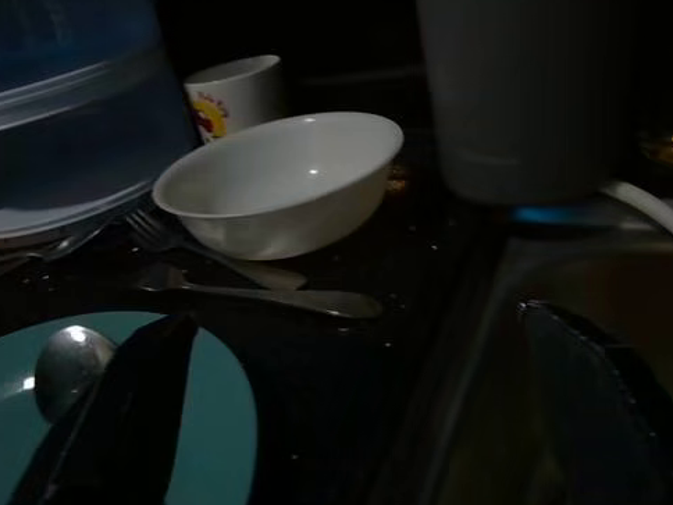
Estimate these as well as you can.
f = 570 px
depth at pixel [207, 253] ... 356 millimeters.
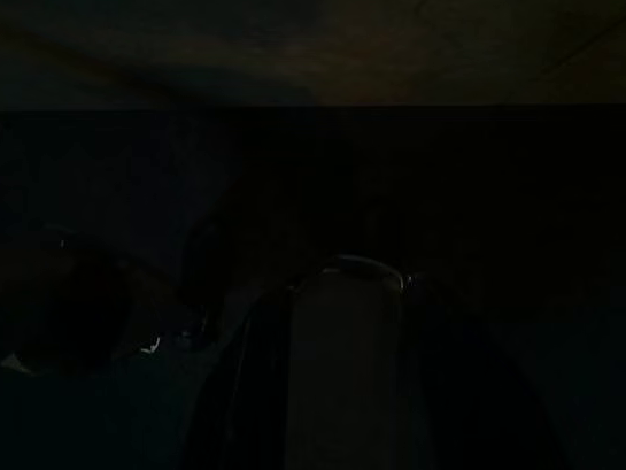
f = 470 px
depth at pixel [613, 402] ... 572 millimeters.
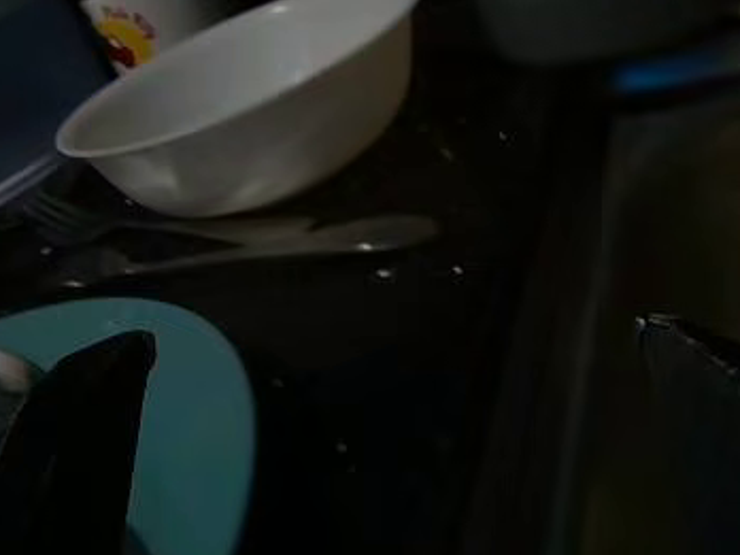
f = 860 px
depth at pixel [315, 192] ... 321 millimeters.
